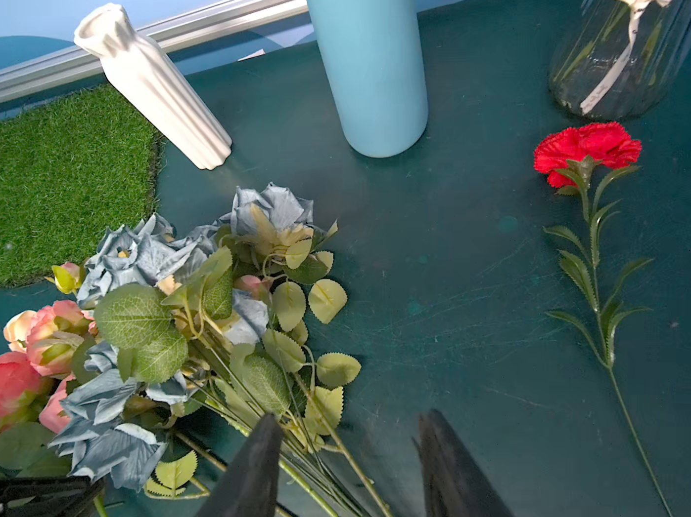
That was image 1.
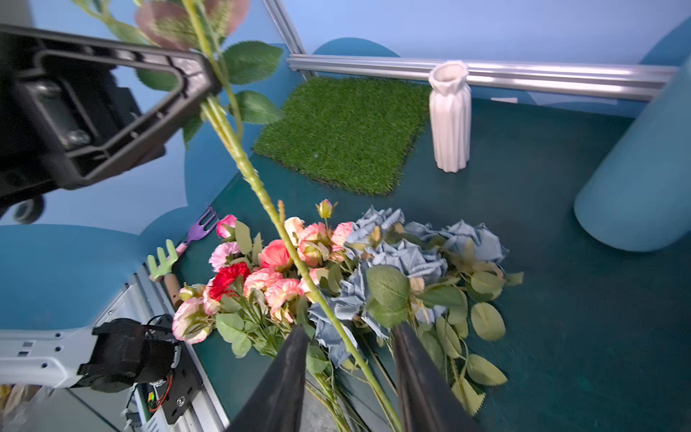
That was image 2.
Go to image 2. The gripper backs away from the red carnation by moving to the right.
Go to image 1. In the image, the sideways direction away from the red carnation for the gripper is left.
